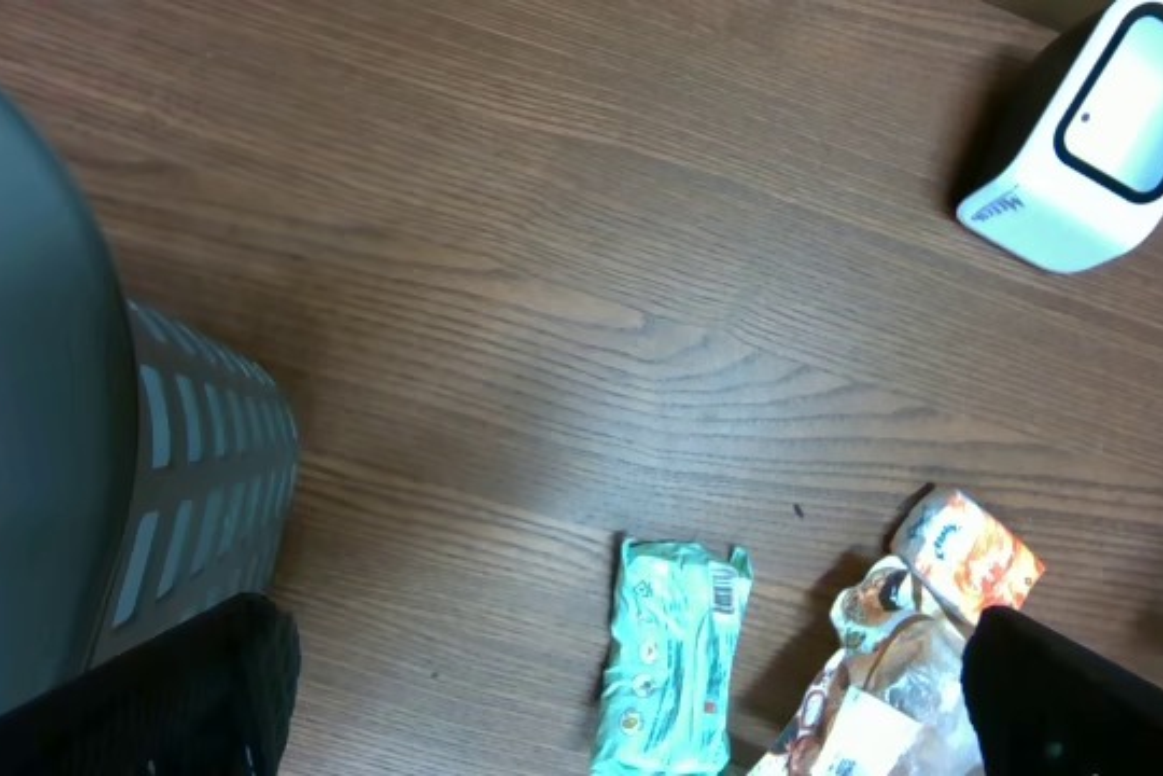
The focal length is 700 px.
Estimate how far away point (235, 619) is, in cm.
8.5
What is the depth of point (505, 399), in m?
0.383
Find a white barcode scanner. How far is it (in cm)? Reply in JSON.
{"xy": [1133, 87], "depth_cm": 35.8}
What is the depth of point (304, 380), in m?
0.367
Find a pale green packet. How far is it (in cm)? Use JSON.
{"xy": [679, 589], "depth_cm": 36.8}
